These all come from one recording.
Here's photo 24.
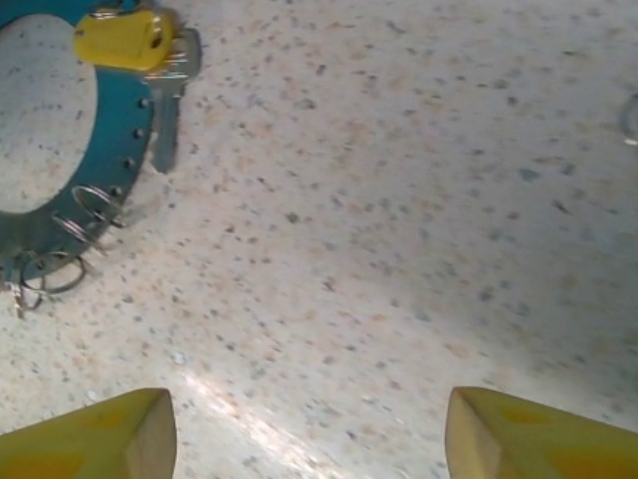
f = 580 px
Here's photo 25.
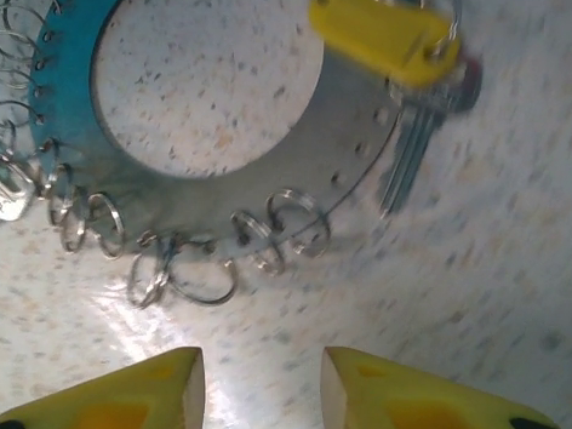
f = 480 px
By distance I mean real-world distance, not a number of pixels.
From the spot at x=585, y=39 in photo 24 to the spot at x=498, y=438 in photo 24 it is 12.1 centimeters.
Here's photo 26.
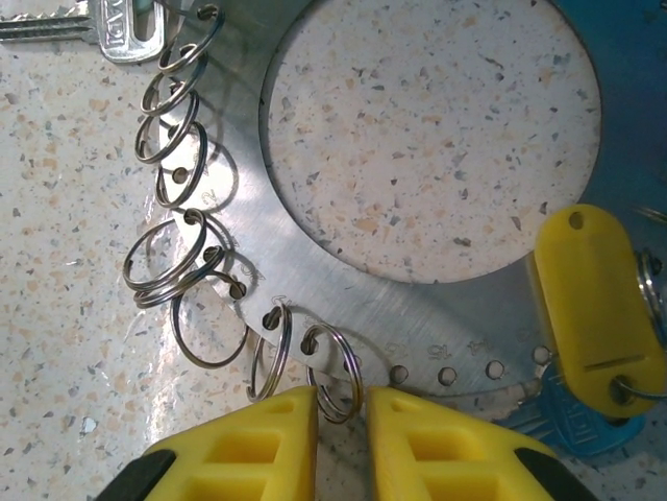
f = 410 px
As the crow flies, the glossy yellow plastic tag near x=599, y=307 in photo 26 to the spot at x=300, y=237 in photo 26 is 7.3 centimeters.
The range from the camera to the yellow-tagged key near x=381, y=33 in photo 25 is 14.1 centimeters.
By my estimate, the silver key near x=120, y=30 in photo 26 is 11.3 centimeters from the camera.
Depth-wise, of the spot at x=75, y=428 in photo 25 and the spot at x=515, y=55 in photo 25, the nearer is the spot at x=75, y=428 in photo 25.
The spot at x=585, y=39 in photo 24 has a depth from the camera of 15.2 centimeters.
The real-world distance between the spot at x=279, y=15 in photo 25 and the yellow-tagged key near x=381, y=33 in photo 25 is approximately 3.7 centimeters.
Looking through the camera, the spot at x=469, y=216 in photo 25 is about 13.5 centimeters away.
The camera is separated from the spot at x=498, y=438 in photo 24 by 7.4 centimeters.
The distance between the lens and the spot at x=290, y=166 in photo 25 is 14.9 centimeters.
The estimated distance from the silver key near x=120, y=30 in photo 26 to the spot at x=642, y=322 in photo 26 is 15.3 centimeters.
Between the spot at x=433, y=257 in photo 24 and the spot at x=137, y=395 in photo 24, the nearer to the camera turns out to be the spot at x=137, y=395 in photo 24.
